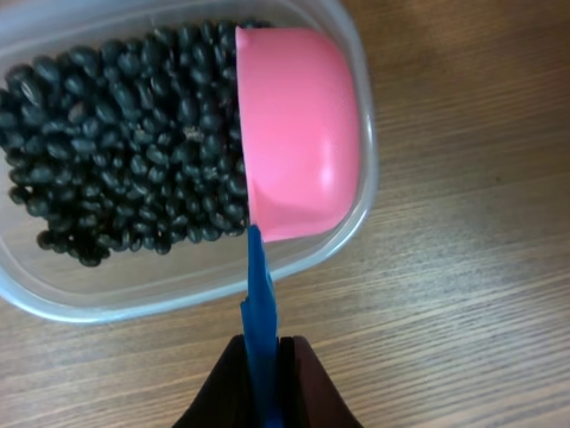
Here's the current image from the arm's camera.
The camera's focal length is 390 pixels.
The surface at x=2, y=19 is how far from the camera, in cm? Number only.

11.8

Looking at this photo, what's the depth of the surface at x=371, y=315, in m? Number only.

0.270

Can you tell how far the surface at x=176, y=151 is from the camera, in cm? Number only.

16.6

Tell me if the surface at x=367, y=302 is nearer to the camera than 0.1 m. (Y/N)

N

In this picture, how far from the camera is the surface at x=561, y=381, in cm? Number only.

32.7

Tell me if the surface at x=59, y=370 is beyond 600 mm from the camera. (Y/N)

N

